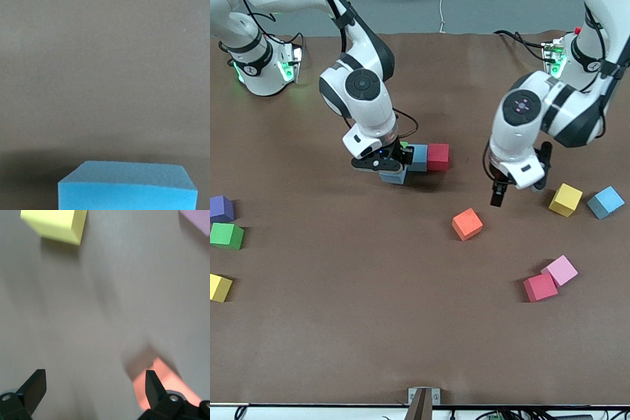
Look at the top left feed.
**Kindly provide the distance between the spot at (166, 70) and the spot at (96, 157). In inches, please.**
It comes to 3.4 inches.

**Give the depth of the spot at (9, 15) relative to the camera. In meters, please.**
Close to 0.248 meters.

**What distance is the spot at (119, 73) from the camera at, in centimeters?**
I'd say 22.8 centimeters.

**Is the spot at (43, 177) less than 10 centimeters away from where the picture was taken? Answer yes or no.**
No

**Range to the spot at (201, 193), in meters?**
The spot at (201, 193) sits about 0.220 meters away.

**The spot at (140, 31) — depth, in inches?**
Close to 8.8 inches.

